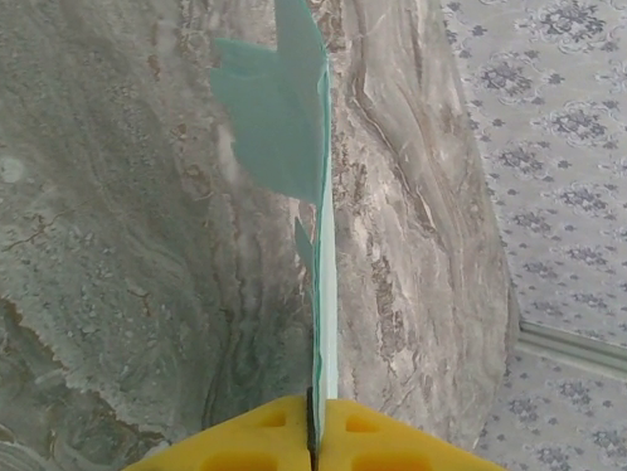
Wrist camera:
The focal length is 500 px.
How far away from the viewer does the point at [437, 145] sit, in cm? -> I'd estimate 48.2 cm.
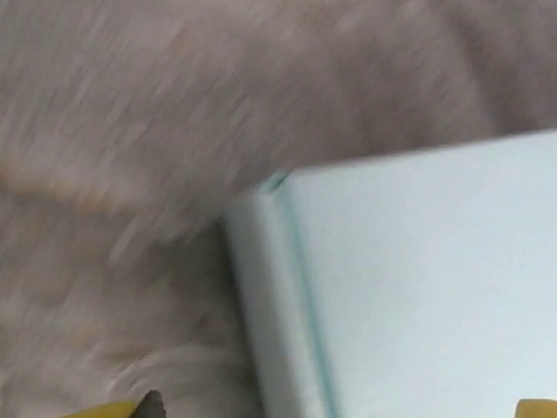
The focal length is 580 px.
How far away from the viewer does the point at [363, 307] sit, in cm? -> I'd estimate 13.0 cm.
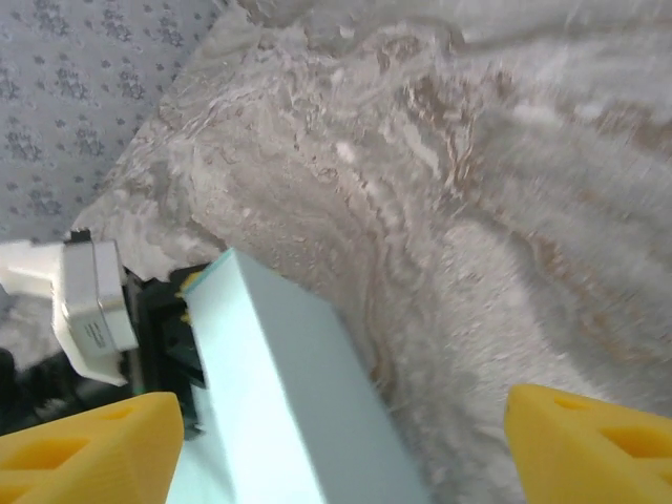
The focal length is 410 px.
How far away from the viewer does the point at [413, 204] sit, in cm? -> I'd estimate 30.3 cm.
